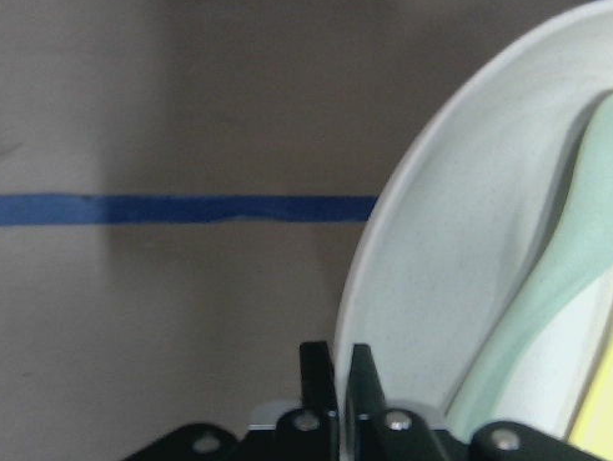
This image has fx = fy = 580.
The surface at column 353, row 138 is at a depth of 22 centimeters.
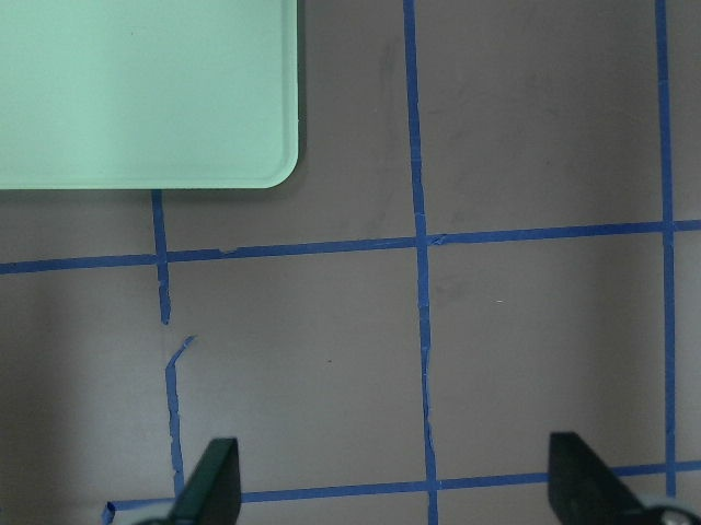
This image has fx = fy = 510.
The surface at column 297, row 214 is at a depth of 48 centimeters.
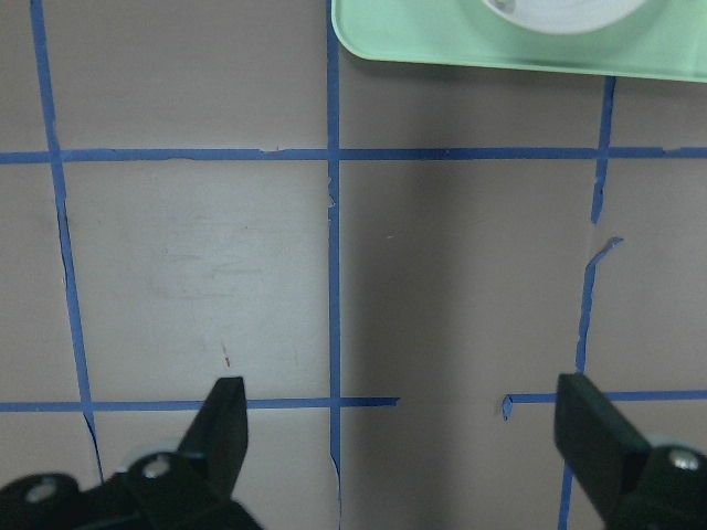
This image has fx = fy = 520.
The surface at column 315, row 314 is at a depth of 48 centimeters.
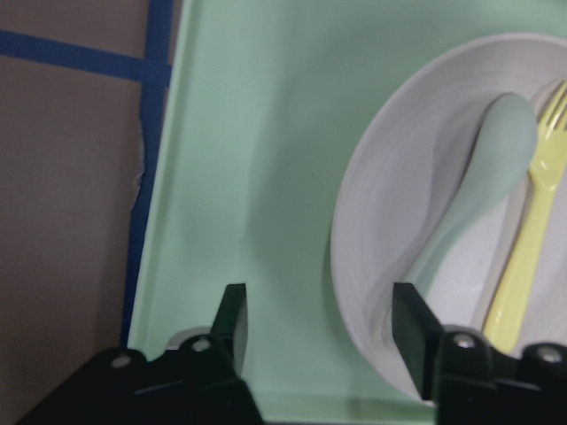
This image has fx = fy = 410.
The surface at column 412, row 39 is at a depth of 21 centimeters.
